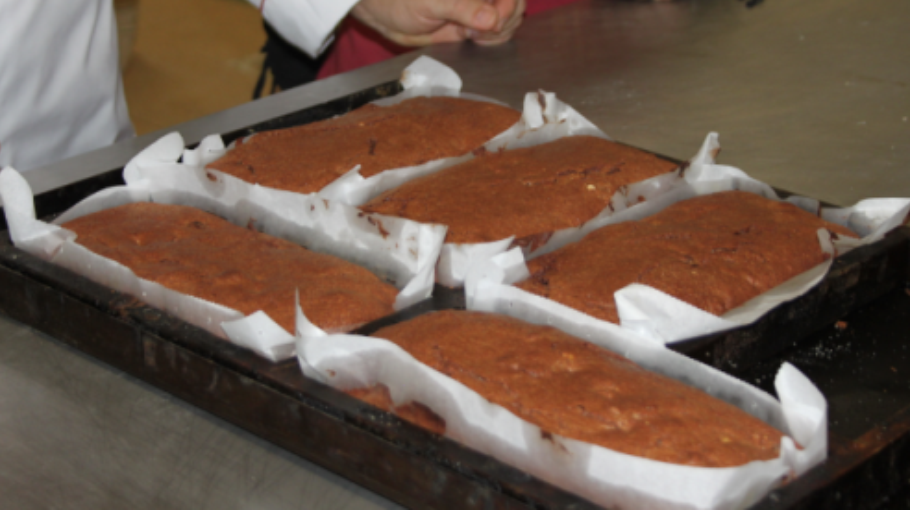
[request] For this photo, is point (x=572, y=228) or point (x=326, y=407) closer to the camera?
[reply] point (x=326, y=407)
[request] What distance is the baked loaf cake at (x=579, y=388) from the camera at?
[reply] ~79.9 centimetres
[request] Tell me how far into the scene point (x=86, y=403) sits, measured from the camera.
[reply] ~85.3 centimetres
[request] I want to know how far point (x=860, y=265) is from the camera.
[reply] ~90.9 centimetres
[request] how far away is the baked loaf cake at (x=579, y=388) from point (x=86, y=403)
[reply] ~26.1 centimetres
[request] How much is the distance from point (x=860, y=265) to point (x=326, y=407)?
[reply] ~31.4 centimetres
